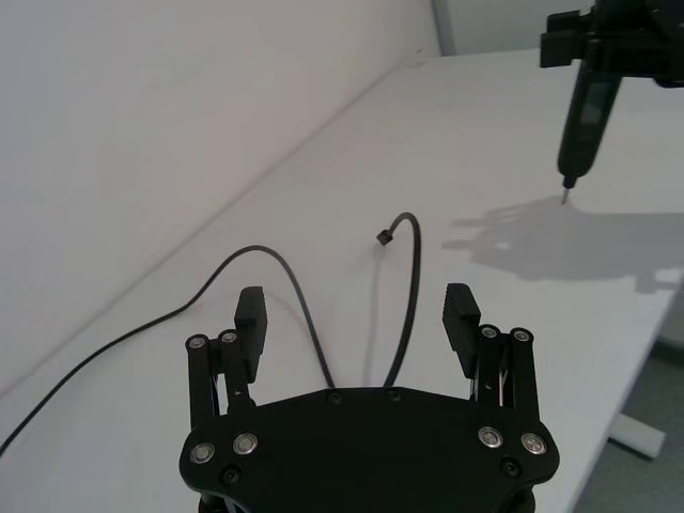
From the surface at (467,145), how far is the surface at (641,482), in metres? roughly 0.709 m
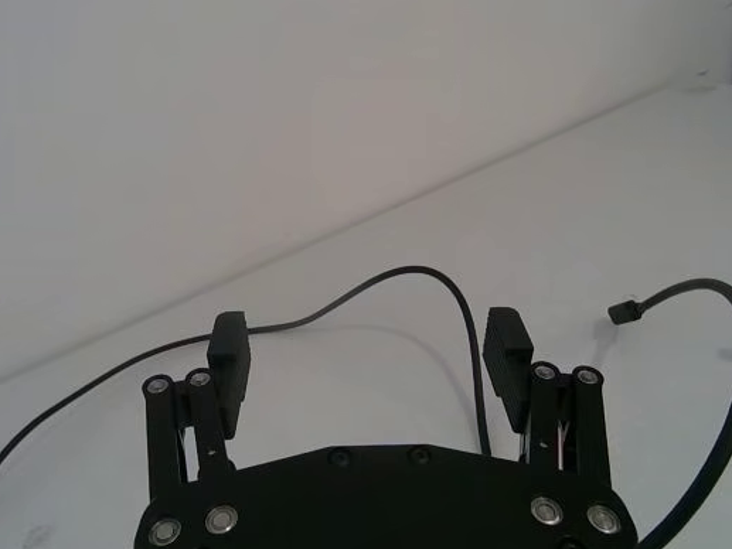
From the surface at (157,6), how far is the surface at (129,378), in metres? roughly 0.289 m
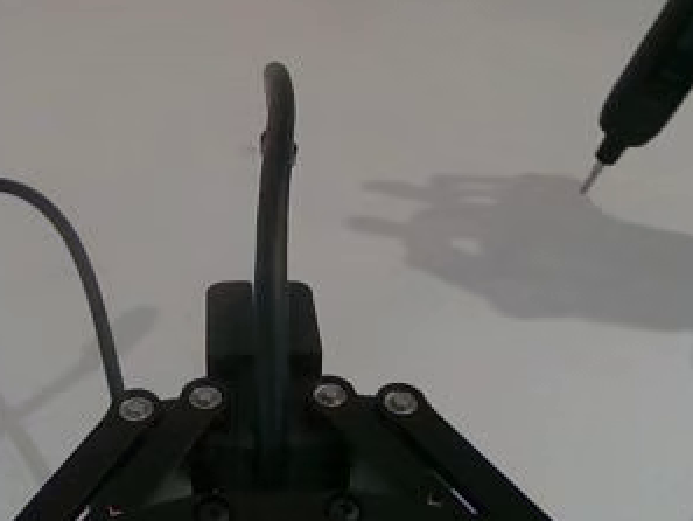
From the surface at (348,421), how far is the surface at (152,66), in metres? roughly 0.449 m
